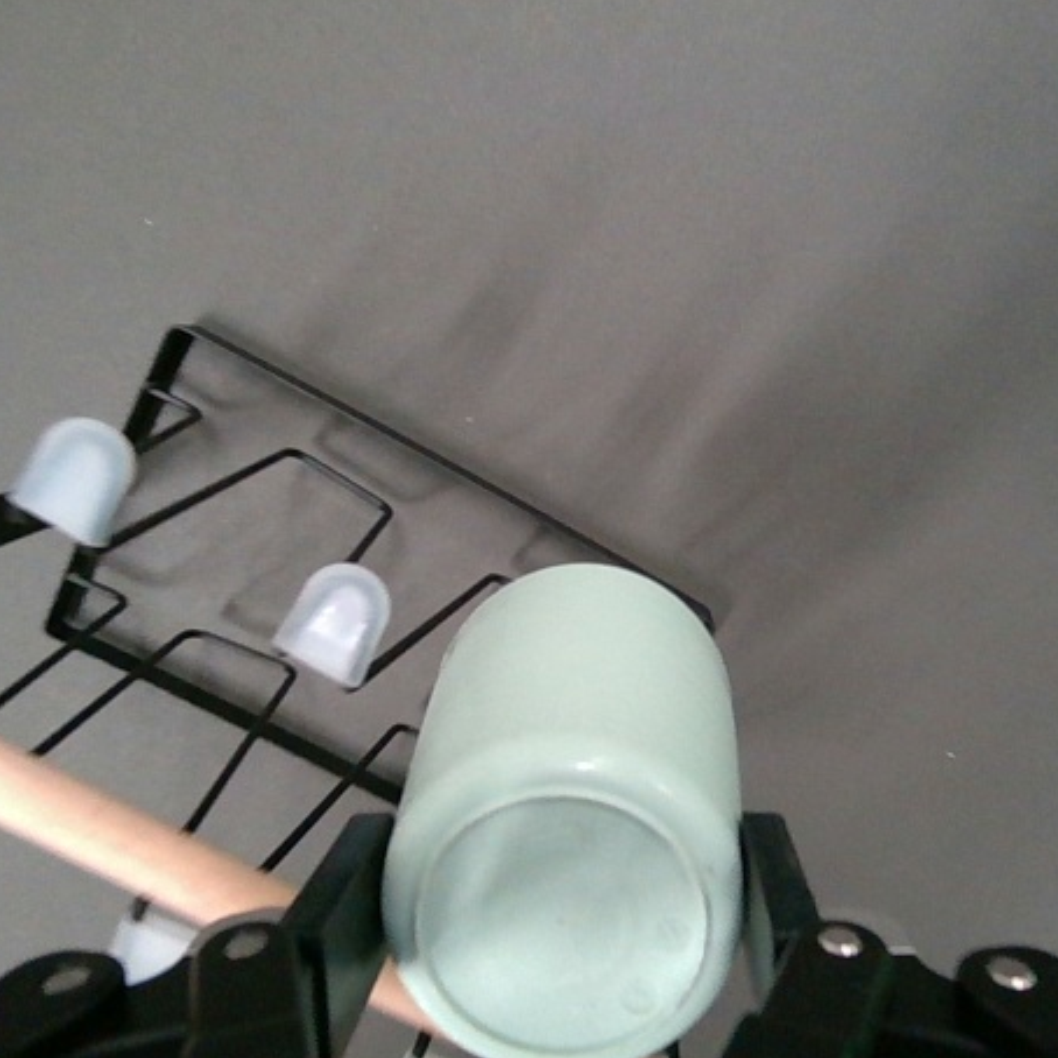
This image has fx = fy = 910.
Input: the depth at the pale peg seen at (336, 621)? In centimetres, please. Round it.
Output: about 20 cm
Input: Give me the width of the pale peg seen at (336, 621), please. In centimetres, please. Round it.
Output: about 2 cm
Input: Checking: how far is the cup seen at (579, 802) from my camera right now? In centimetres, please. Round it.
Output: about 13 cm
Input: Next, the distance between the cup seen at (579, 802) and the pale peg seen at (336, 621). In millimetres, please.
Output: about 92 mm
